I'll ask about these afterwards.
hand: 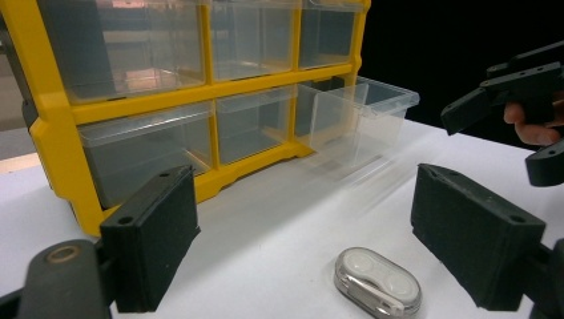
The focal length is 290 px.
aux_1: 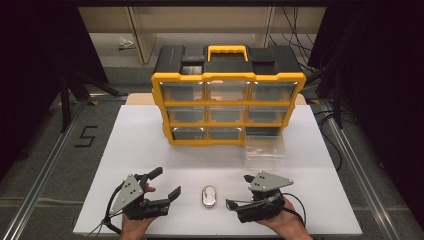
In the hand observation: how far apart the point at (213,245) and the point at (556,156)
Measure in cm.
24.6
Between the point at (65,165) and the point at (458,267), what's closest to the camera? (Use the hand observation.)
point at (458,267)
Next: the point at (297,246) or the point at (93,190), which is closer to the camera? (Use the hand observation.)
point at (93,190)
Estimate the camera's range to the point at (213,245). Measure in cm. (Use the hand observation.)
25.6
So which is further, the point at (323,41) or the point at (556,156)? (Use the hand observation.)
point at (323,41)
